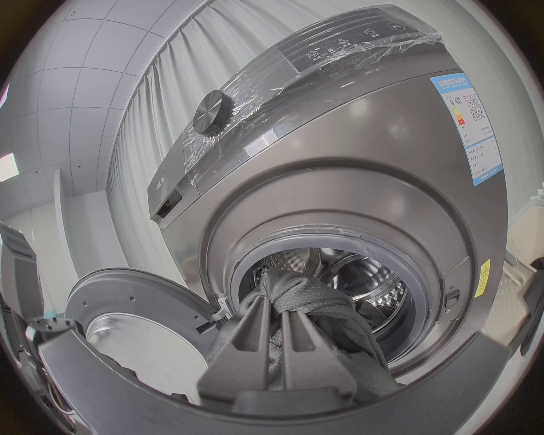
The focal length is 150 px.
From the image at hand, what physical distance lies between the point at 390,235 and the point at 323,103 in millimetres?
140

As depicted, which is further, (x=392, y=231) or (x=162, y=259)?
(x=162, y=259)

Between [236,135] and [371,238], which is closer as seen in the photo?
[371,238]

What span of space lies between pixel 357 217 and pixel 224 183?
0.511 ft

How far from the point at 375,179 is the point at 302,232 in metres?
0.090

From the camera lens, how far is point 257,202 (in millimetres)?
179

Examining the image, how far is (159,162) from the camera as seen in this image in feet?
3.471

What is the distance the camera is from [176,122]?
2.917 feet

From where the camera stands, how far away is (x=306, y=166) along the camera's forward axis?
0.136m

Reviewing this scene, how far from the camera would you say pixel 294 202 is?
15.9 cm

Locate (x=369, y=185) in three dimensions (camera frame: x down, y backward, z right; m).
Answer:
(-0.030, -0.119, 0.090)

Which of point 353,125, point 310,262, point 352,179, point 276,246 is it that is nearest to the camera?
point 353,125

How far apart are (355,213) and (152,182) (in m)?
0.391

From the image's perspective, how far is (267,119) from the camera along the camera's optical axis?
0.436 ft

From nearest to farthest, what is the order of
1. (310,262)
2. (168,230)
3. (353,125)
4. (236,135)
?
1. (353,125)
2. (236,135)
3. (168,230)
4. (310,262)

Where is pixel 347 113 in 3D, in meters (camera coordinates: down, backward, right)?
(-0.091, -0.103, 0.065)

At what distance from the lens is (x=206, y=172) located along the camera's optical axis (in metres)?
0.185

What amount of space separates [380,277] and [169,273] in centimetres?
186.5

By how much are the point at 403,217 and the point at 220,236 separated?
0.236 m

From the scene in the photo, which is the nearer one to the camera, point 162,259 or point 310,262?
point 310,262

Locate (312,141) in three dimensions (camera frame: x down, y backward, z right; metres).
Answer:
(-0.069, -0.123, 0.037)

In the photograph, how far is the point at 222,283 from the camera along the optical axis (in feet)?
0.849

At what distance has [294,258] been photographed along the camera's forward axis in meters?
0.515
